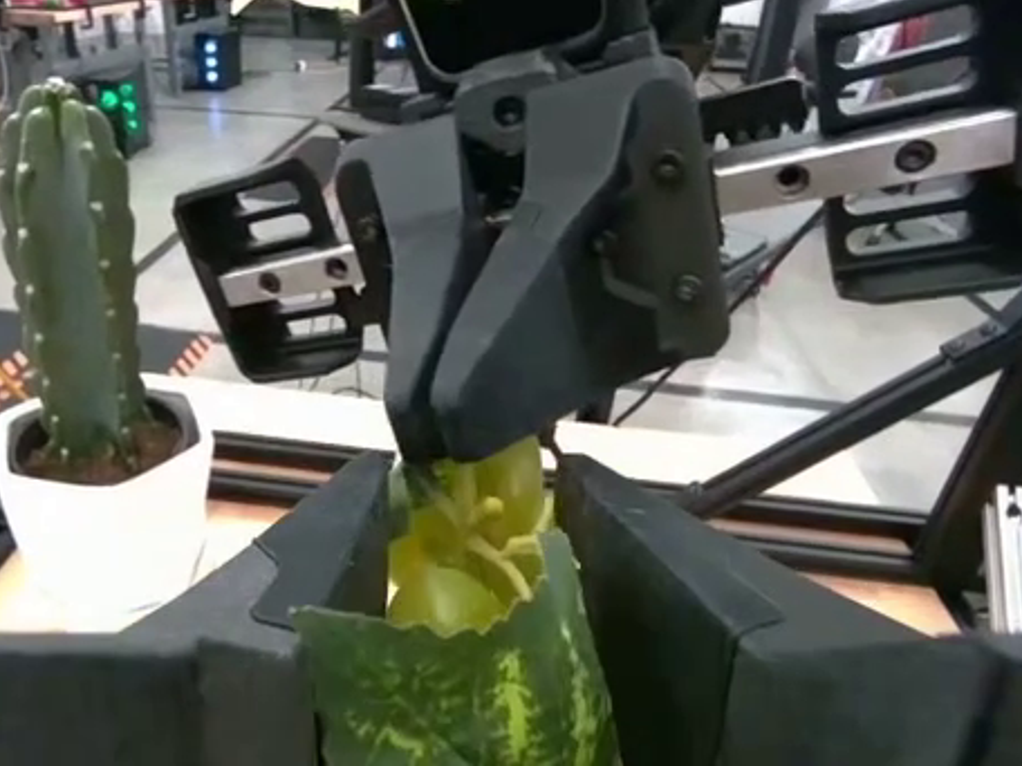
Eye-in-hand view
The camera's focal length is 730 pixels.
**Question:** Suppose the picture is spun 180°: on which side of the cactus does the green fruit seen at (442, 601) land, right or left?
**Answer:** left

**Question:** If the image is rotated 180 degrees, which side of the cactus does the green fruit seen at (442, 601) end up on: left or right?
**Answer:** left

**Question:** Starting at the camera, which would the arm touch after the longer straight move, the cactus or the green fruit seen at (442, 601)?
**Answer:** the cactus

